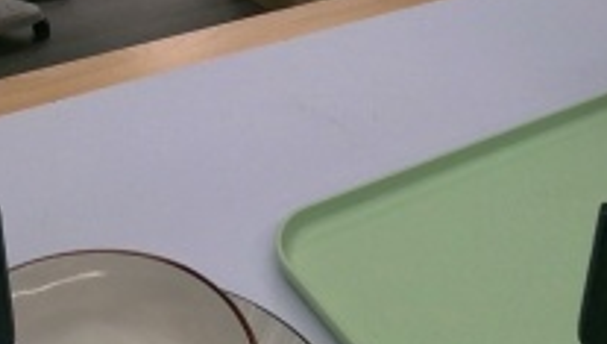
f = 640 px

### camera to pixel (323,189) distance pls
~371 millimetres

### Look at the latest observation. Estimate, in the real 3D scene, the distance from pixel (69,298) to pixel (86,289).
~7 millimetres

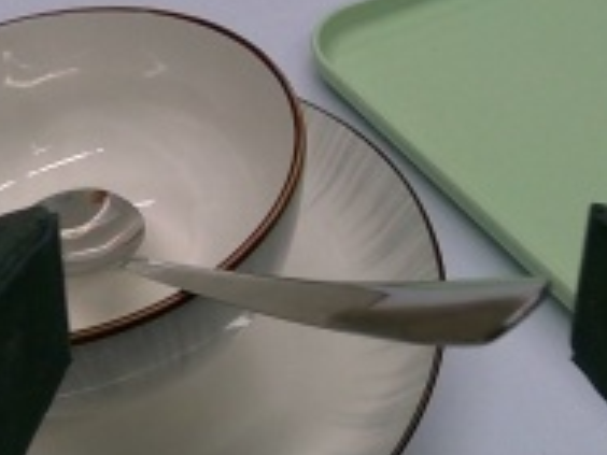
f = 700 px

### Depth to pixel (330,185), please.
~215 millimetres

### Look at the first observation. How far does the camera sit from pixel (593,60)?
~525 millimetres

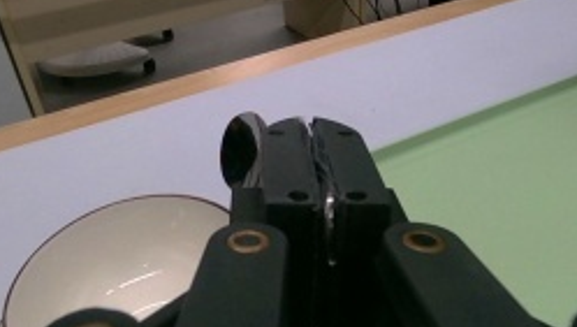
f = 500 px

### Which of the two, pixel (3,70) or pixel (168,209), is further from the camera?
Pixel (3,70)

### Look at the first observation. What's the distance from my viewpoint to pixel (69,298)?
~215 millimetres

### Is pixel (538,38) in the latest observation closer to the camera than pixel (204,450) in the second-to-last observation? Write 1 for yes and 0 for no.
0

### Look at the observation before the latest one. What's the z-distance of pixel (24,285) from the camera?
~80 millimetres

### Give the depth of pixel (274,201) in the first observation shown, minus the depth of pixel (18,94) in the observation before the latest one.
173 millimetres

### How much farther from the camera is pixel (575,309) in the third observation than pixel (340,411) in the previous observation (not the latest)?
100 millimetres

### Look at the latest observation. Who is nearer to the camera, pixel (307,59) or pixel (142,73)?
Pixel (307,59)

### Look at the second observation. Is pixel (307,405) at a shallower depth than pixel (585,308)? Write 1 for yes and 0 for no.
0

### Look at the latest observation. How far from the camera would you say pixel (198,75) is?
~593 millimetres

